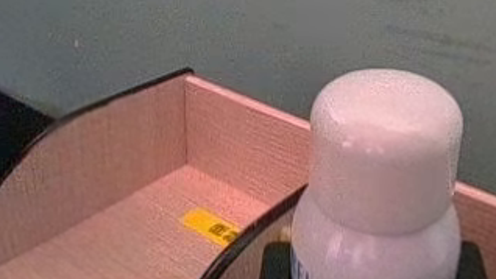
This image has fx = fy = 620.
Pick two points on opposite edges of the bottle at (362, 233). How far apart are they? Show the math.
True size ≈ 3.9 cm
Edges: (292, 233), (460, 235)
Apparent size = √((460 − 292)² + (235 − 233)²) = 168 px
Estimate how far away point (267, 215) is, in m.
0.228
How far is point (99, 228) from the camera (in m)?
0.287
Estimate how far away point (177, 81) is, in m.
0.317
